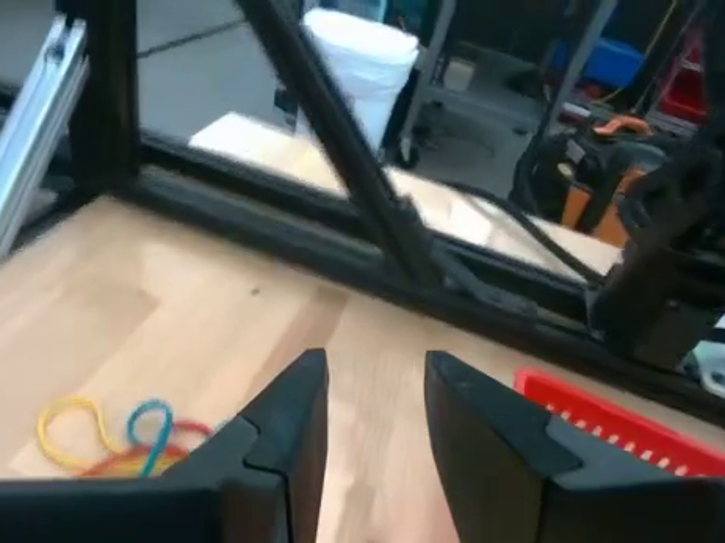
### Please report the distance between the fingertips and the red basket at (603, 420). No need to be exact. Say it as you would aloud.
Six inches.

